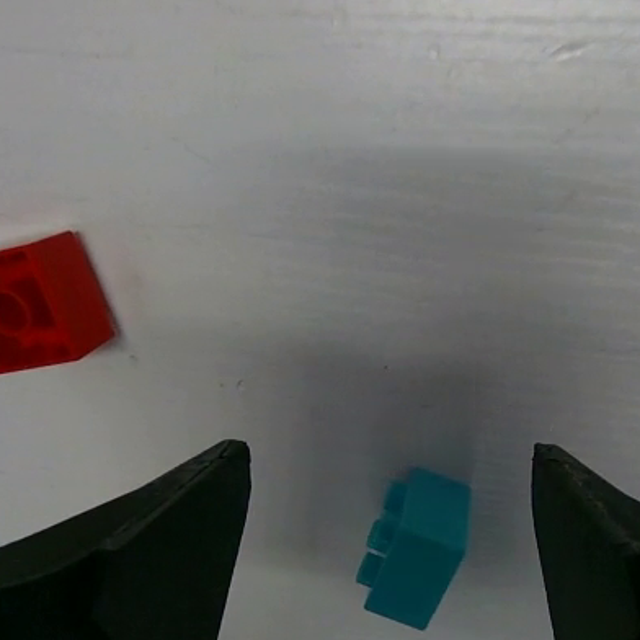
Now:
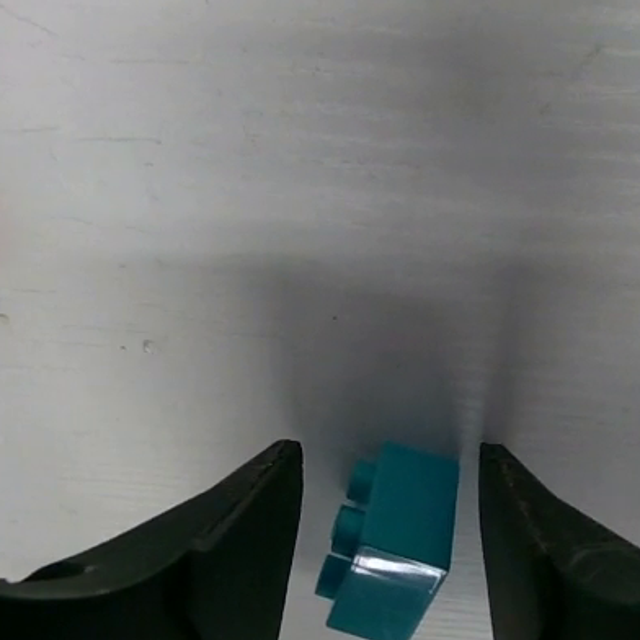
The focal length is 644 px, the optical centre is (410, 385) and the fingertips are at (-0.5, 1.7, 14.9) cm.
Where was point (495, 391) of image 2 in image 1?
[501, 430]
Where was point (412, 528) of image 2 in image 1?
[435, 533]
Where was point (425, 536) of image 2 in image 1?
[445, 540]
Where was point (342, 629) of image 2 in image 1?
[376, 611]
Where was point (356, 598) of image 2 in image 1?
[389, 586]
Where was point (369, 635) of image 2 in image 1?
[398, 617]
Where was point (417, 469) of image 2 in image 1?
[439, 489]
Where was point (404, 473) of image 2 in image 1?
[430, 491]
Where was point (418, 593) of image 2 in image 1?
[440, 582]
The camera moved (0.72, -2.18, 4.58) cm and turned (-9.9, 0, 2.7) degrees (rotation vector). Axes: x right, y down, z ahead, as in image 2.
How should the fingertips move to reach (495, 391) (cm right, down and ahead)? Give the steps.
Same point in image 1: (501, 430)
Lens distortion: small
Without the rotation = (501, 430) rotated by (9.9, 0, -2.7) degrees = (501, 314)
Parallax in y = 314 - 391 = -77 px
Pixels from centre = 314 - 385 = -71 px
Depth = (focal length * move down - pixels from centre * move ahead) / parallax = (644 * (-2.18) - (-71) * 4.58) / (-77) = (-1403.92 - (-325.18)) / (-77) = -1078.74 / (-77) = 14.0 cm
Right of the camera = (x - centre x) * depth / focal length = (495 - 410) * 14.0 / 644 = 1.8 cm
Down from the camera = (y - centre y) * depth / focal length = (391 - 385) * 14.0 / 644 = 0.1 cm
From the fingertips = (right, down, depth) - fingertips = (1.8, 0.1, 14.0) - (-0.5, 1.7, 14.9) = (2.3, -1.6, -0.9) cm
If I closed now, would that point be between the fingertips? maybe
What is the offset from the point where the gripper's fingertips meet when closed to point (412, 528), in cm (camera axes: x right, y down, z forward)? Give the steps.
Same point in image 1: (435, 533)
Lens distortion: small
Without the rotation = (435, 533) rotated by (9.9, 0, -2.7) degrees = (439, 418)
Parallax in y = 418 - 528 = -110 px
Pixels from centre = 418 - 385 = 33 px
Depth = (focal length * move down - pixels from centre * move ahead) / parallax = (644 * (-2.18) - 33 * 4.58) / (-110) = (-1403.92 - 151.14) / (-110) = -1555.06 / (-110) = 14.1 cm
Right of the camera = (x - centre x) * depth / focal length = (412 - 410) * 14.1 / 644 = 0.0 cm
Down from the camera = (y - centre y) * depth / focal length = (528 - 385) * 14.1 / 644 = 3.1 cm
From the fingertips = (right, down, depth) - fingertips = (0.0, 3.1, 14.1) - (-0.5, 1.7, 14.9) = (0.5, 1.4, -0.8) cm
If I closed now, would that point be between the fingertips? yes
